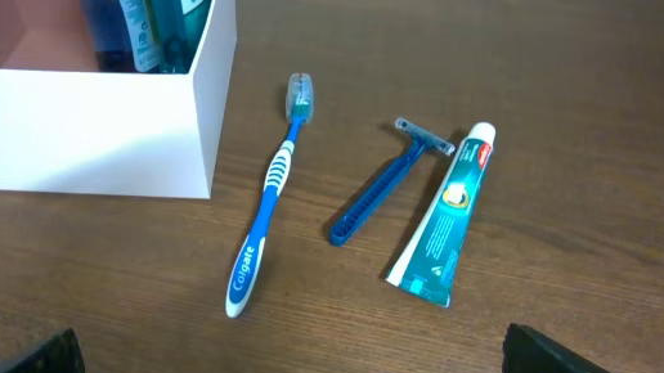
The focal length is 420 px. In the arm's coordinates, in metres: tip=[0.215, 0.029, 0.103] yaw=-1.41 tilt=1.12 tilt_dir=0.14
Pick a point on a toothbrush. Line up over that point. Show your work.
Toothbrush: pixel (274, 189)
Spot straight below the gripper: below the picture
Error right in the picture ≈ -0.001 m
Error up in the picture ≈ 0.138 m
Picture right, in the arm's axes = (cos(yaw), sin(yaw)) = (cos(-1.41), sin(-1.41)) = (0.160, -0.987)
Picture up, in the arm's axes = (-sin(yaw), cos(yaw)) = (0.987, 0.160)
Move = error right * picture right + error up * picture up = -0.001 * (0.160, -0.987) + 0.138 * (0.987, 0.160) = (0.136, 0.023) m
Target = tip + move = (0.215, 0.029) + (0.136, 0.023) = (0.351, 0.052) m
Length of the move = sqrt(0.136^2 + 0.023^2) = 0.138 m
Lined up before the move (within 0.02 m)? 0.138 >= 0.02, so no
